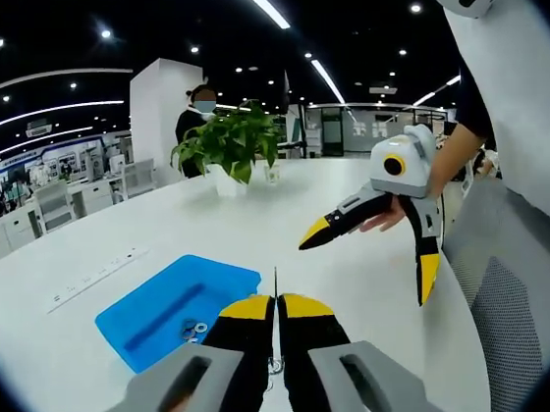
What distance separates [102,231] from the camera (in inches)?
18.54

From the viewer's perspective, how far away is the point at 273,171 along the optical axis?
0.83 metres

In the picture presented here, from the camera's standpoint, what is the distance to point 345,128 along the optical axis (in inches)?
207.18

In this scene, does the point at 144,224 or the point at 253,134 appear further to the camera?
the point at 253,134

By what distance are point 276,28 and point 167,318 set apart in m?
3.66

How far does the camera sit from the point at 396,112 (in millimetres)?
4711

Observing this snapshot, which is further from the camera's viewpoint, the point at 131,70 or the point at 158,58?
the point at 131,70

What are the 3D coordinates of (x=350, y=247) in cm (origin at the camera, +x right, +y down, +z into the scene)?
(13.6, 7.6, 35.4)

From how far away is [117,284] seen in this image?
256 millimetres

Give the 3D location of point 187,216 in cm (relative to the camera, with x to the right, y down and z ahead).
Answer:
(-26.0, 3.1, 57.4)

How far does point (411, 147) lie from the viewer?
18.4cm

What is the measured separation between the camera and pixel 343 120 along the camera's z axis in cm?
522.9

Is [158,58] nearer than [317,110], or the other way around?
[158,58]

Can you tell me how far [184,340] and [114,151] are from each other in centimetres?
619.4

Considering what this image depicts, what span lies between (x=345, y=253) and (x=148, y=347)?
1.063 ft

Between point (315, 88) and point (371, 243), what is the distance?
5.75 metres

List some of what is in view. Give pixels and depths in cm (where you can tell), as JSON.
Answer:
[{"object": "container", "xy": [151, 311], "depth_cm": 19.6}, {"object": "potted plant", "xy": [232, 142], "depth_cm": 61.1}, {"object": "thin tweezers", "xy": [275, 281]}]

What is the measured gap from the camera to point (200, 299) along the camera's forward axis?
0.802ft
